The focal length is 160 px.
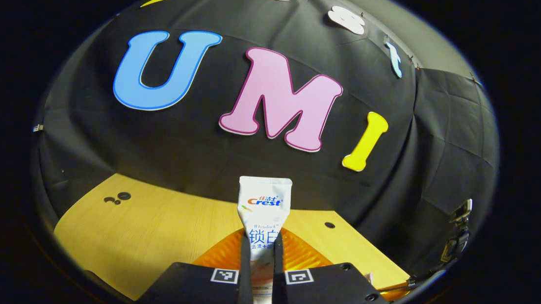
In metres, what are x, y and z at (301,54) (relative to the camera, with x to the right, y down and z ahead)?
(0.103, -0.361, 0.410)

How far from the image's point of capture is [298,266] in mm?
72

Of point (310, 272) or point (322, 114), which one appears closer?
point (310, 272)

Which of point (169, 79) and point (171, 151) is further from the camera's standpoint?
point (171, 151)

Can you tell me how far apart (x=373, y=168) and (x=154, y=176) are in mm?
959

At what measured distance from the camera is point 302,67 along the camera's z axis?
42.9cm

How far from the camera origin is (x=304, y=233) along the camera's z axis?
0.497 metres

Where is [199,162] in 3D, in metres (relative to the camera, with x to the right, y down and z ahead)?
(-0.235, 0.038, 0.480)

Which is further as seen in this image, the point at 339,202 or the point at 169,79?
the point at 339,202

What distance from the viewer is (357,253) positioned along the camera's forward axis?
15.76 inches

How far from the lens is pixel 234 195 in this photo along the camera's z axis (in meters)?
0.563

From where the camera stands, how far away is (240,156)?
0.503 m

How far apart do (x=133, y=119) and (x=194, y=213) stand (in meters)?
0.414

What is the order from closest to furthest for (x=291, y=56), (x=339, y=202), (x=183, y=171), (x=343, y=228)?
(x=291, y=56) < (x=183, y=171) < (x=343, y=228) < (x=339, y=202)

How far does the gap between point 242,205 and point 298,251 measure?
0.065 metres

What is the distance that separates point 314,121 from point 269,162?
0.732 feet

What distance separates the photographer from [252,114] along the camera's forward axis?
1.488 feet

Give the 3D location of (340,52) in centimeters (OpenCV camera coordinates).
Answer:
(26.3, -42.8, 43.1)

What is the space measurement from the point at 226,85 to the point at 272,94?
0.140 m

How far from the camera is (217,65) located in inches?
14.53

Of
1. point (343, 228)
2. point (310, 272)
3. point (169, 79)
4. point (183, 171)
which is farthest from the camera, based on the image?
point (343, 228)

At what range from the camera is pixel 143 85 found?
311 millimetres

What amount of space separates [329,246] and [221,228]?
0.383 m
